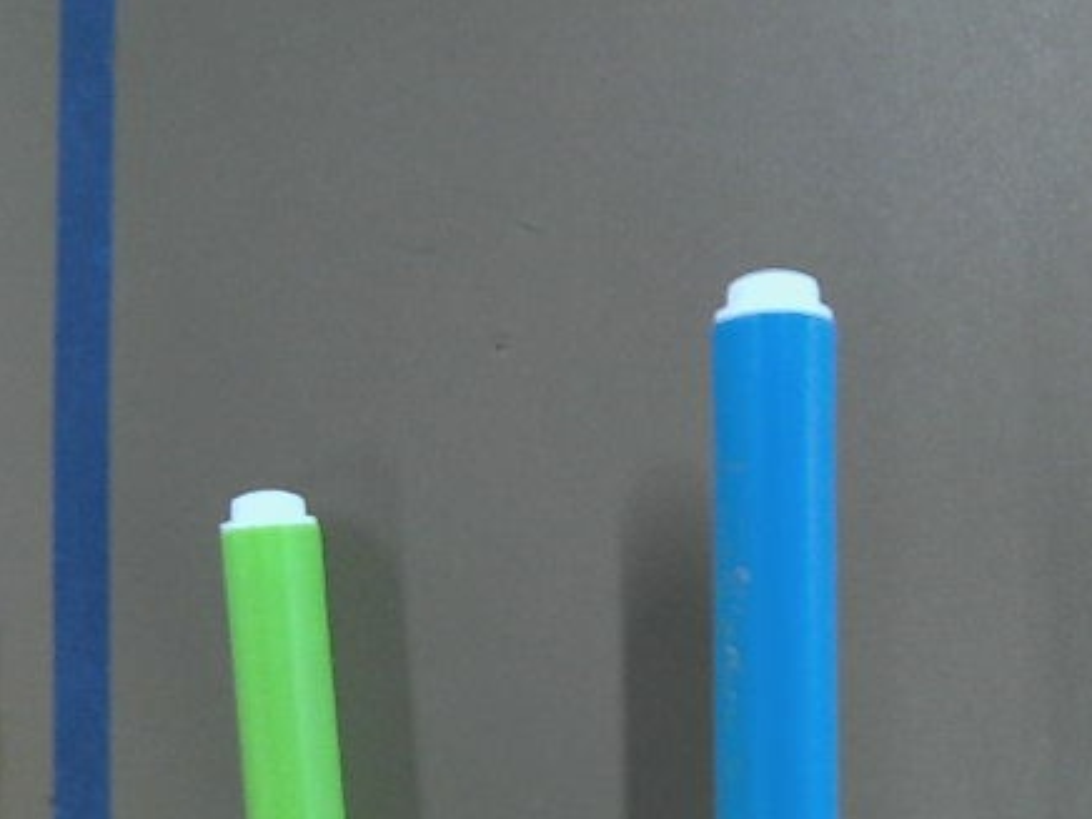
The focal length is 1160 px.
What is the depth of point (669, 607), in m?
0.196
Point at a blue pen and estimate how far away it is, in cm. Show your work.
Position in the image: (772, 329)
Edges: (717, 695), (835, 694)
Apparent size = √((835 − 717)² + (695 − 694)²) = 118 px
Physical size ≈ 1.4 cm
Depth = focal length × physical size ÷ apparent size = 1160 × 1.4 ÷ 118 = 13.8 cm
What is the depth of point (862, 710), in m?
0.193
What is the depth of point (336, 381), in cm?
20.1
